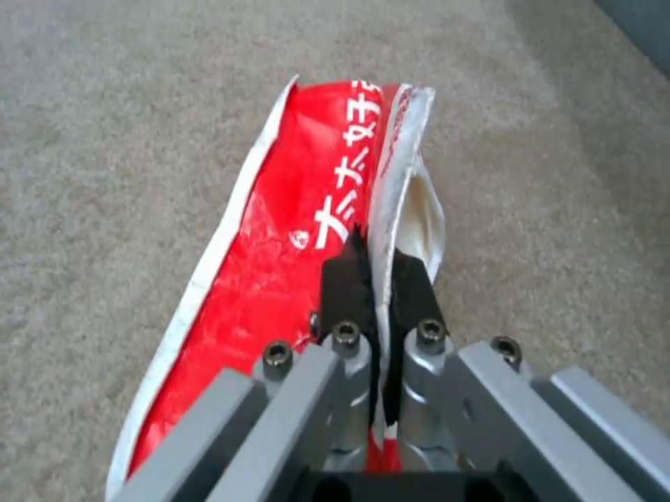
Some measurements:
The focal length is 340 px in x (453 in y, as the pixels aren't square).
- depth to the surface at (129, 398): 13.8 centimeters
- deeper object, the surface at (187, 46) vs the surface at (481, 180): the surface at (187, 46)
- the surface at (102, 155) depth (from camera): 21.7 centimeters
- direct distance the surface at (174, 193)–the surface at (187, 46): 16.0 centimeters
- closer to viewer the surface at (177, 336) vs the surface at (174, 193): the surface at (177, 336)
